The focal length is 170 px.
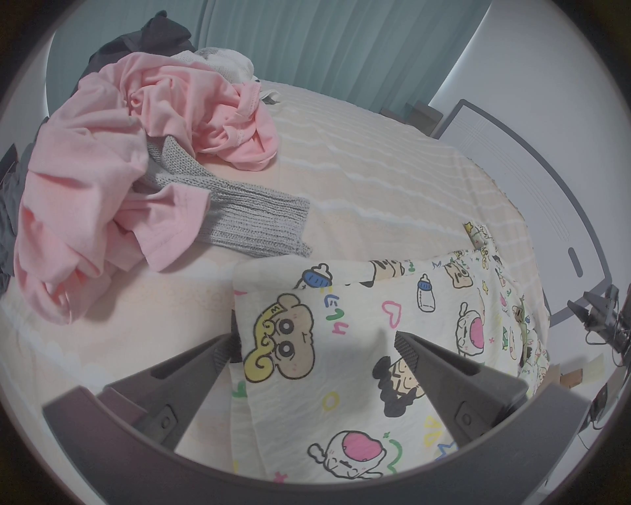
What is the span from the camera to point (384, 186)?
24.2 cm

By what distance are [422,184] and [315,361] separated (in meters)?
0.396

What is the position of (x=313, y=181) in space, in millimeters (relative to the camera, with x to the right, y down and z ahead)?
(-2, -83, 189)

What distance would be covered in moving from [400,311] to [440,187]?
0.429 m

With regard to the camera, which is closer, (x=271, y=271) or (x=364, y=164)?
(x=271, y=271)

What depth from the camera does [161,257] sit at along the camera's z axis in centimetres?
8.0

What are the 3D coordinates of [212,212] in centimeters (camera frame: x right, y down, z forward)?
(-7.2, -2.8, 10.6)

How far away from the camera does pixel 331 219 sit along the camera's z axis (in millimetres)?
160

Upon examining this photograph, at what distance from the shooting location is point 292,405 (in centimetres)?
7.3

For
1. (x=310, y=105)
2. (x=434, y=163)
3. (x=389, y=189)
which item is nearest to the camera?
(x=389, y=189)

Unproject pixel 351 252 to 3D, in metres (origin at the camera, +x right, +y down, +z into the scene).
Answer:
(0.031, 0.000, 0.143)

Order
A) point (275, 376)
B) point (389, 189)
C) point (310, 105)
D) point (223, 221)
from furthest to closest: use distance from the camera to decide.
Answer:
point (310, 105) → point (389, 189) → point (223, 221) → point (275, 376)

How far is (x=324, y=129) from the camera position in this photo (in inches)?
12.27

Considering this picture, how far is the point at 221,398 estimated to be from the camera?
6.6cm

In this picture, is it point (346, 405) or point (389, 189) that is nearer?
point (346, 405)

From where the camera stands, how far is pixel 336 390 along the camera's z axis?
0.082 metres

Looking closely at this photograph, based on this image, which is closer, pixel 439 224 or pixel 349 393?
pixel 349 393

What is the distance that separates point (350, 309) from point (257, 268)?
6.5 centimetres

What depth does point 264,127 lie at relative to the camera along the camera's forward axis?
0.533 feet

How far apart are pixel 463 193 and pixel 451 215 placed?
0.304m

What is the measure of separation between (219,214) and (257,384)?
10.9cm

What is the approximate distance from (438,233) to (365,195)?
13.1 cm

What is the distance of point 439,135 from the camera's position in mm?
968
